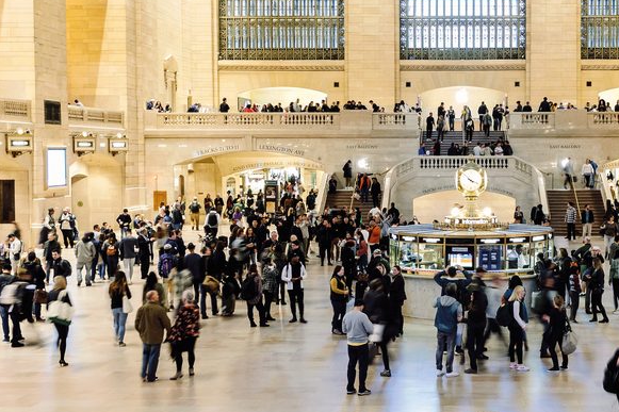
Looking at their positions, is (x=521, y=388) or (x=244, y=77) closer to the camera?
(x=521, y=388)

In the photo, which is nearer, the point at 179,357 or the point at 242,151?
the point at 179,357

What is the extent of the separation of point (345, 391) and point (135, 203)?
24.4m

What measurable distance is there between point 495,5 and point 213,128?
49.8 ft

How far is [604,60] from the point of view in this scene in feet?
135

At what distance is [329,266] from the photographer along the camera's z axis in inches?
883

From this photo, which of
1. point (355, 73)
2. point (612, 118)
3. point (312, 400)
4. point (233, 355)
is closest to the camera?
point (312, 400)

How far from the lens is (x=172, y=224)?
75.7 ft

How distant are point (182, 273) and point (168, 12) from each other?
1066 inches

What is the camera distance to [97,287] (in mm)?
20115

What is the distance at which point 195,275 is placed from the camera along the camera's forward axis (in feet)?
50.4

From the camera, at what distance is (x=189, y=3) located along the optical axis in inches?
1690

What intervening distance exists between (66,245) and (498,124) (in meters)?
15.2

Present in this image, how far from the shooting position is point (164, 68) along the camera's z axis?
39.4 meters

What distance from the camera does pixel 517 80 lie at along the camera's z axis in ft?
137

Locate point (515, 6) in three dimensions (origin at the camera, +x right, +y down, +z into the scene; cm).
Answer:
(926, -900, 4205)

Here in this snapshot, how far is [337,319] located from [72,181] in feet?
68.9

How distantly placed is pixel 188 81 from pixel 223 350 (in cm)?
3039

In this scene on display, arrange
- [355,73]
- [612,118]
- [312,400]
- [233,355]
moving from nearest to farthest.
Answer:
[312,400] < [233,355] < [612,118] < [355,73]

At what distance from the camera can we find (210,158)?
37440 millimetres

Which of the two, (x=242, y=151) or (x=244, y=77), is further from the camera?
(x=244, y=77)

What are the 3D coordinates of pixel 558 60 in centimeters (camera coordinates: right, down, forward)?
(1099, -646, 4096)

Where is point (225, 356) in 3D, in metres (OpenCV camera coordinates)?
(-1.08, 1.99, 13.06)
